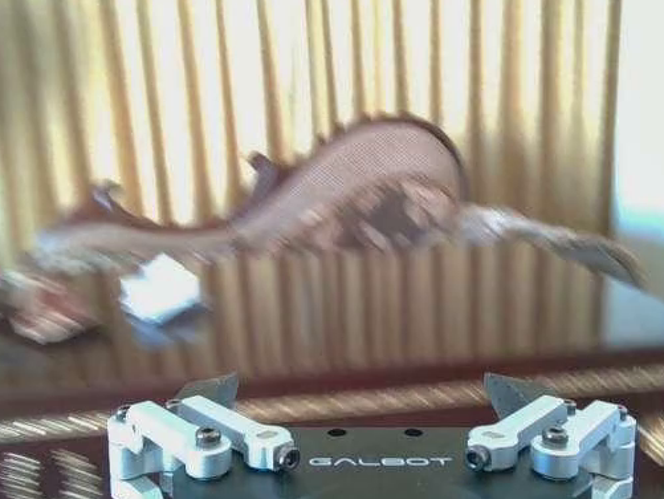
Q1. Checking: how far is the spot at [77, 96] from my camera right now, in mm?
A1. About 2409 millimetres.

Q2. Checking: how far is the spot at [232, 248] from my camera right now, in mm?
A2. About 1818 millimetres.

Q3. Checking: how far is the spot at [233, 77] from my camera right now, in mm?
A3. About 2428 millimetres.

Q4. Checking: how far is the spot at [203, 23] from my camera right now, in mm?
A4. About 2378 millimetres.

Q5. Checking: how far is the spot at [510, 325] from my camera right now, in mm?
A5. About 496 millimetres.

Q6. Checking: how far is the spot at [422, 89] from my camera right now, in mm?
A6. About 2546 millimetres.

